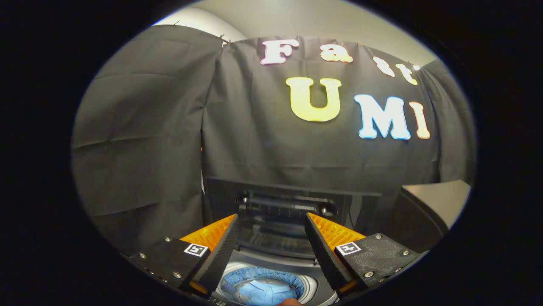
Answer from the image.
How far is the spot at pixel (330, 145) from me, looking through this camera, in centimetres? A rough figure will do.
69 centimetres
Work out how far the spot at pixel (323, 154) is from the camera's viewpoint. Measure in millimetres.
697 millimetres
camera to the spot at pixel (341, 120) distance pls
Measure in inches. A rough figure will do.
26 inches
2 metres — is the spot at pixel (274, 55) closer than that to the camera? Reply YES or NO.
YES
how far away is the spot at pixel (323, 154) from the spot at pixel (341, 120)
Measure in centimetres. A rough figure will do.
24 centimetres
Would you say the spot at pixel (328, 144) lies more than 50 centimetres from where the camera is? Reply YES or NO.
YES
